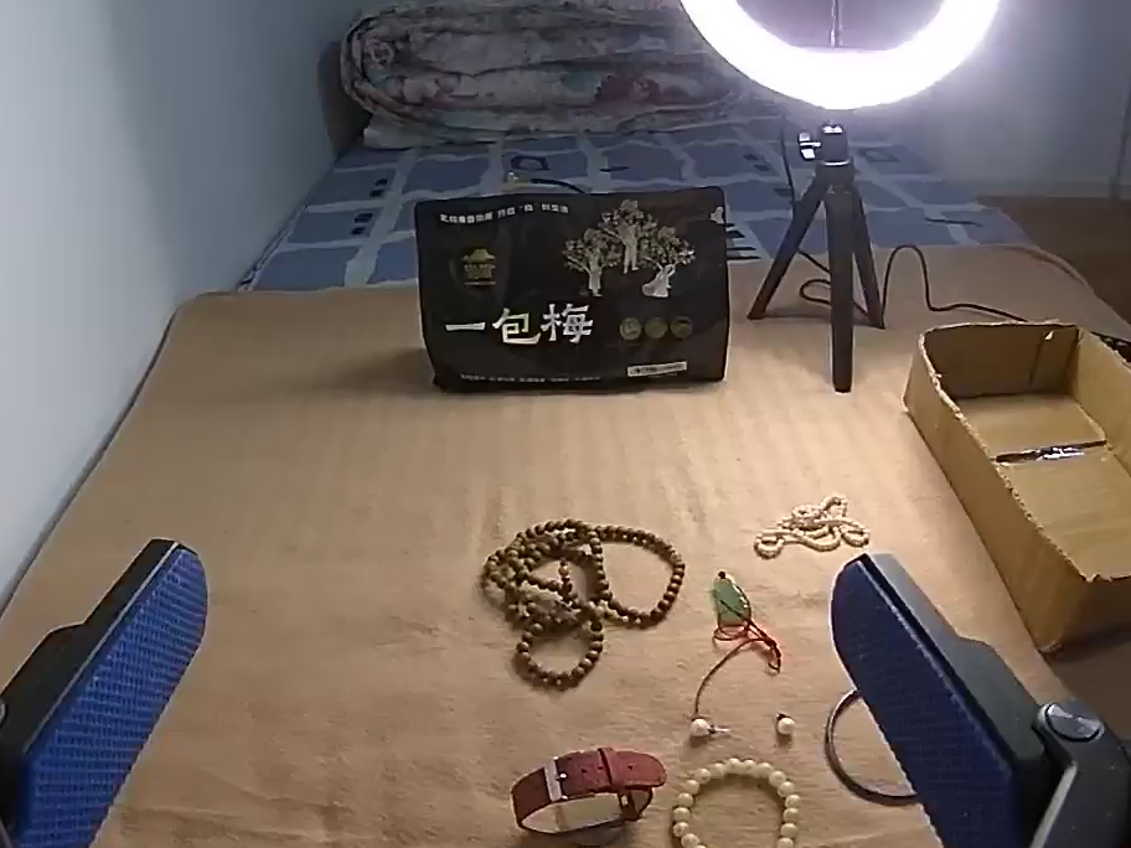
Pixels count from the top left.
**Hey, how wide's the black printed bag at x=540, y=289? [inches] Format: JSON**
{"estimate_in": 5.8}

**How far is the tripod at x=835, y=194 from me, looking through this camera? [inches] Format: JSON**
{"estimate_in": 22.2}

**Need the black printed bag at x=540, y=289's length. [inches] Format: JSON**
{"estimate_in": 9.3}

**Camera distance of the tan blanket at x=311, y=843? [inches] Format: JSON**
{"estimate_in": 11.3}

